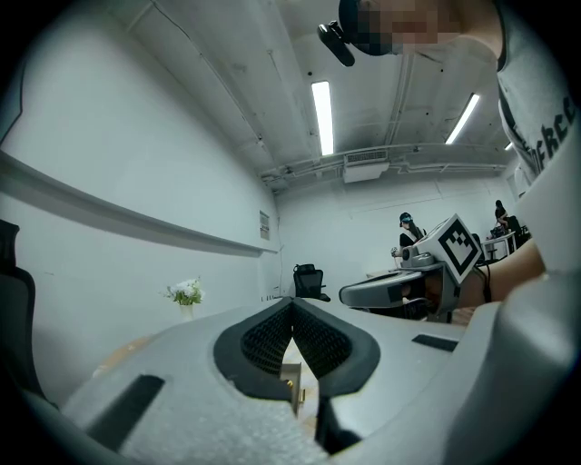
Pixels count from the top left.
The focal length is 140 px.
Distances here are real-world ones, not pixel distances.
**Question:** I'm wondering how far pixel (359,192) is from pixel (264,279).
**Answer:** 9.3 ft or so.

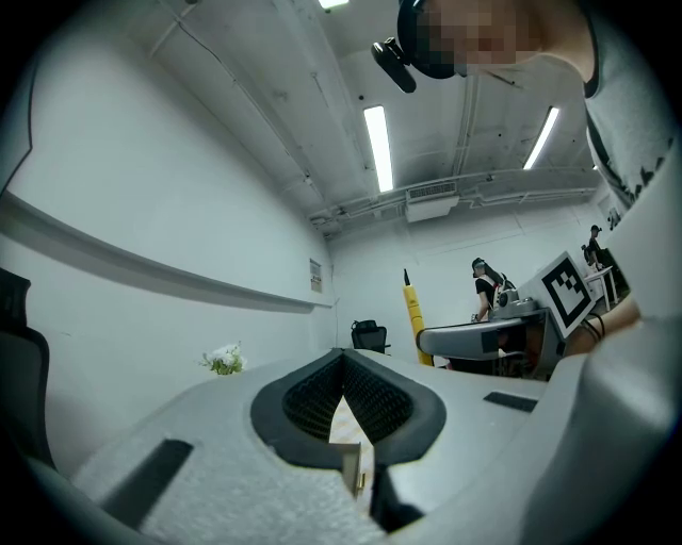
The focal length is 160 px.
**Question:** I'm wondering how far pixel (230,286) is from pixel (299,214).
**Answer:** 5.7 ft or so.

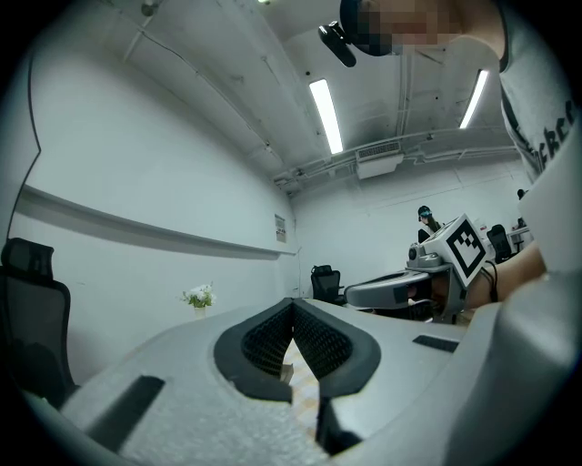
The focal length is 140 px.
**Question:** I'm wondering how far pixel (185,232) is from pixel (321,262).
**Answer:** 8.4 ft or so.

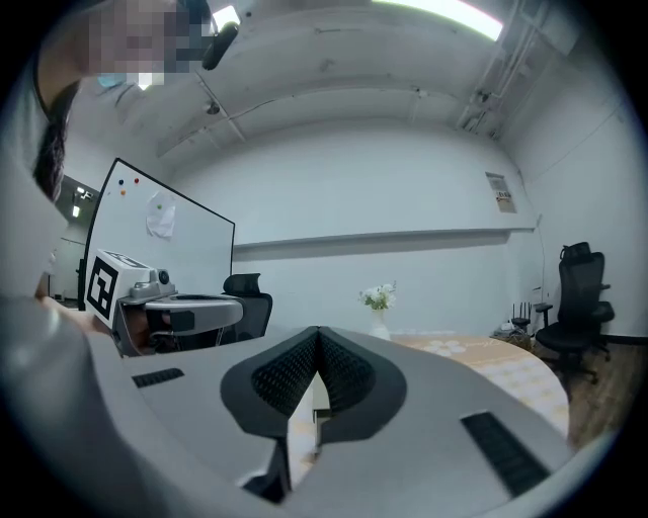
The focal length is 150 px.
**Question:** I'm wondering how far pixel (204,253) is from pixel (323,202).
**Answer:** 3.7 ft or so.

